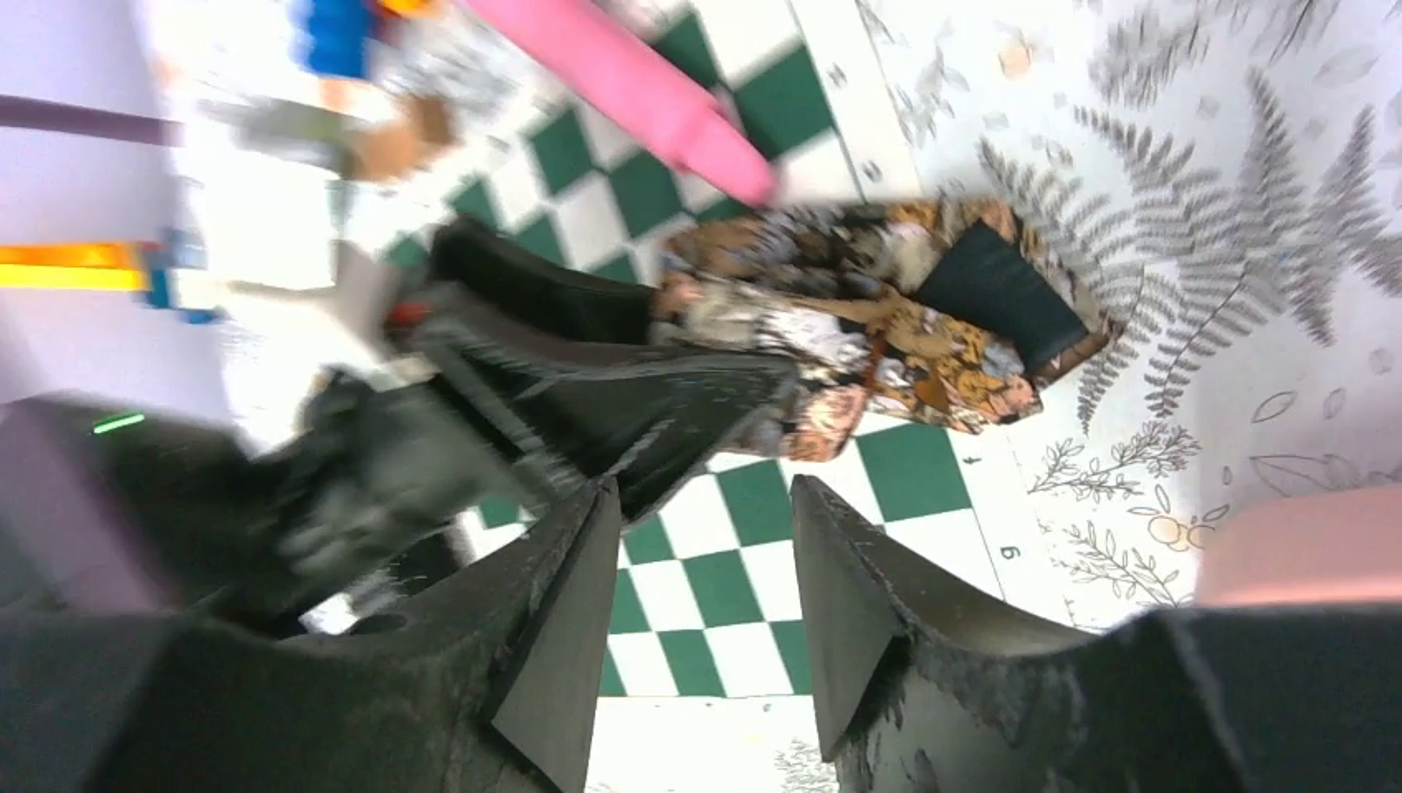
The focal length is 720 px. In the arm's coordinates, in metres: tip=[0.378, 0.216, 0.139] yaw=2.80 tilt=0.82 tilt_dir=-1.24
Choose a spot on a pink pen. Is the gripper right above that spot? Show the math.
Pink pen: at (567, 33)
Where the gripper would land: (909, 374)
Offset right in the picture ≈ -0.142 m
Offset up in the picture ≈ 0.126 m
Picture right, in the arm's axes = (cos(yaw), sin(yaw)) = (cos(2.80), sin(2.80)) = (-0.942, 0.335)
Picture up, in the arm's axes = (-sin(yaw), cos(yaw)) = (-0.335, -0.942)
Move = offset right × picture right + offset up × picture up = -0.142 × (-0.942, 0.335) + 0.126 × (-0.335, -0.942) = (0.092, -0.166) m
New position = tip + move = (0.378, 0.216) + (0.092, -0.166) = (0.470, 0.050) m
Distance to move = √(0.092² + (-0.166)²) = 0.190 m
Lined up (within 0.02 m)? 0.190 ≥ 0.02, so no
